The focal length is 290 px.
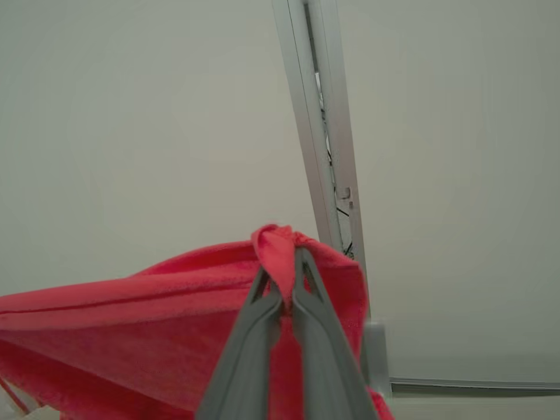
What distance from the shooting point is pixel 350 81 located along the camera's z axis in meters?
0.295

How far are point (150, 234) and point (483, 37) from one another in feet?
1.482

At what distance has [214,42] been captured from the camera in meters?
0.308

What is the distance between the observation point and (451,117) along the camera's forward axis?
29.2 centimetres

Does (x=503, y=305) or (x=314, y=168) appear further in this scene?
(x=503, y=305)

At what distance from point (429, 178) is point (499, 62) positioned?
4.78 inches

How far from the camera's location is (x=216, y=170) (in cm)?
36.3

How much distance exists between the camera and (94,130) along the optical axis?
1.303 feet

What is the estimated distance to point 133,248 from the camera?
1.458 ft

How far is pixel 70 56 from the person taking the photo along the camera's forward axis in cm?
37.2

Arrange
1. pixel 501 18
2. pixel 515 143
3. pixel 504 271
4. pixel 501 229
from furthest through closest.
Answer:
pixel 504 271, pixel 501 229, pixel 515 143, pixel 501 18

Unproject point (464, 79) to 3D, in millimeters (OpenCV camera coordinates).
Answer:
(174, -124, 277)

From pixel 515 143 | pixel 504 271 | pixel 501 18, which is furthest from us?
pixel 504 271

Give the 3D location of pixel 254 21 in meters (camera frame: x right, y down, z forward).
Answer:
(-0.026, -0.184, 0.295)

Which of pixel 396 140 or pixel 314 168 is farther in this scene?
pixel 314 168

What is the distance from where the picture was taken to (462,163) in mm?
310

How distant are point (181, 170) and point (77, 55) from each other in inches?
7.50

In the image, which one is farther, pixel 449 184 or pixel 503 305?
pixel 503 305

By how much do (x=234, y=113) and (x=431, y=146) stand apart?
21.5cm

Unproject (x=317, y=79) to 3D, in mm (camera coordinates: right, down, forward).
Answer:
(38, -134, 306)

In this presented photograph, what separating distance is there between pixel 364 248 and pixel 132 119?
12.98 inches

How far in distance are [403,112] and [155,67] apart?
0.271 m

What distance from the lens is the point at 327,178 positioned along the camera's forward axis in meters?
0.341
